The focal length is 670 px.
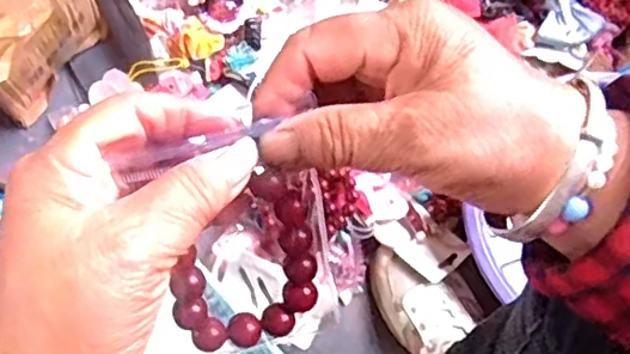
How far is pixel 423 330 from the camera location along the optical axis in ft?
2.280

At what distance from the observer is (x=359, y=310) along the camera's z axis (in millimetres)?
745

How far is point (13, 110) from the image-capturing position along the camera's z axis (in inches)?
28.49

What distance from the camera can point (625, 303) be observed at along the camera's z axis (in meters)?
0.246

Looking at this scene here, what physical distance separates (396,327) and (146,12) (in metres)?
0.460

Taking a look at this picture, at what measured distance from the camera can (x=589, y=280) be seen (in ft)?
0.802

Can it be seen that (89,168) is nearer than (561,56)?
Yes

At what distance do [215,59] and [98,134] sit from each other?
1.944 ft

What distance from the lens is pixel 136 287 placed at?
0.651 ft

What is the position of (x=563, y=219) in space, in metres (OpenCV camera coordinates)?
(0.085, 0.014, 0.239)

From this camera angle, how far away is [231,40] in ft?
2.678

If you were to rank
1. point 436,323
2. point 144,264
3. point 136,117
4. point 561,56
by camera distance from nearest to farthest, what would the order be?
1. point 144,264
2. point 136,117
3. point 436,323
4. point 561,56

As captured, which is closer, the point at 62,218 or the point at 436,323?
the point at 62,218

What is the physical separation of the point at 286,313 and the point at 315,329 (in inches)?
17.42

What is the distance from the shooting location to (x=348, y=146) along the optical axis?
23.0 cm

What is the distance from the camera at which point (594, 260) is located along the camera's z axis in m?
0.238

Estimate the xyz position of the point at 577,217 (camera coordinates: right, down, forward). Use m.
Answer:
(0.088, 0.013, 0.236)

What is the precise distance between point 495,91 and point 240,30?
629mm

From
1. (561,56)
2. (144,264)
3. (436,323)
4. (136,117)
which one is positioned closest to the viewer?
(144,264)

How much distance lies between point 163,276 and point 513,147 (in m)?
0.119

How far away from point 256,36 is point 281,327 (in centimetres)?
56.9

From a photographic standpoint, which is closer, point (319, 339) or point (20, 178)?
point (20, 178)

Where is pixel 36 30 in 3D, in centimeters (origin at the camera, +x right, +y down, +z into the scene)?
(-26.7, -14.1, 62.4)
